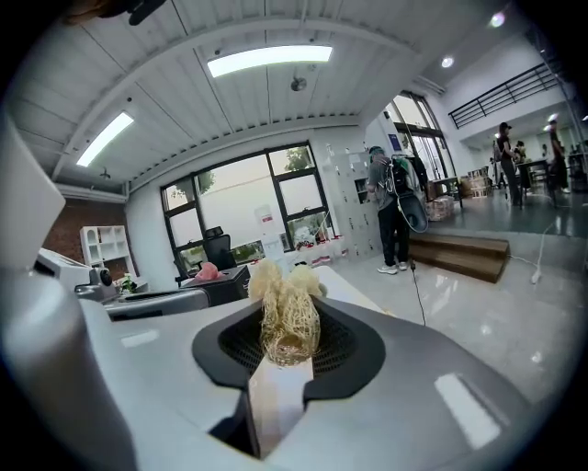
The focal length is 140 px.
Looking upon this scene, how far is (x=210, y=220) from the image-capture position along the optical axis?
2.683m

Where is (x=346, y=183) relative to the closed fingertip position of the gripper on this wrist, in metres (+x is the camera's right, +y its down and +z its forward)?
(0.894, -0.807, 2.017)

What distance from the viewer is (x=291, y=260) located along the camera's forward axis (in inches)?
92.41

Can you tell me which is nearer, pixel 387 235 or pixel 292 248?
pixel 387 235

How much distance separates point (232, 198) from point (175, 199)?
1456 millimetres

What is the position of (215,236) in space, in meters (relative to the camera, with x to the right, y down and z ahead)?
(-1.397, 0.133, 2.320)

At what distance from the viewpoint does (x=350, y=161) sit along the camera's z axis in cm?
211.4

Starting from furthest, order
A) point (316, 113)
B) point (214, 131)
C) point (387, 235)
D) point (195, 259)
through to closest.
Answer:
point (195, 259)
point (316, 113)
point (214, 131)
point (387, 235)

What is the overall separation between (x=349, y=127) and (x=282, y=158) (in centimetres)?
168.8

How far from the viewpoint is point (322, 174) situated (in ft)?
8.613

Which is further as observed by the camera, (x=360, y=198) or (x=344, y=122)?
(x=344, y=122)

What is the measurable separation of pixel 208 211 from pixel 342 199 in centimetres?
265.6

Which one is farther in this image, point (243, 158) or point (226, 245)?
point (243, 158)

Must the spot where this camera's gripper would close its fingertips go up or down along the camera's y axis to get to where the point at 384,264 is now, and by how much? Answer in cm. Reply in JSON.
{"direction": "down", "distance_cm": 46.1}

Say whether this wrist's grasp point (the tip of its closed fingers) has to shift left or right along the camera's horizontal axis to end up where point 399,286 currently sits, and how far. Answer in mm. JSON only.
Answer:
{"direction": "right", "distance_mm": 1229}

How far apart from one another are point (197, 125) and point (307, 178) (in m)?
2.271

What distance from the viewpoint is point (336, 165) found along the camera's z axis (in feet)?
6.908

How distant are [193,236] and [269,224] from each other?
1860 mm

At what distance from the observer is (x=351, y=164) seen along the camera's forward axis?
6.937 ft

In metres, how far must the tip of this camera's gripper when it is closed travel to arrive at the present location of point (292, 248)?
2.719

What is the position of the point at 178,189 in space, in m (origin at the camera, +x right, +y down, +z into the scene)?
(-2.590, -0.921, 2.565)

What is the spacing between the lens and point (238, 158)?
267.8 centimetres

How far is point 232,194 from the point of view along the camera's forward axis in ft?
8.884

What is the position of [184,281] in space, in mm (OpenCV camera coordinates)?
(-2313, 1119, 2412)

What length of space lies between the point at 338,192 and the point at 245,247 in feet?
6.748

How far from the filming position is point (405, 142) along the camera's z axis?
2.928m

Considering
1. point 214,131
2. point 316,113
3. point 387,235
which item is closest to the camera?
point 387,235
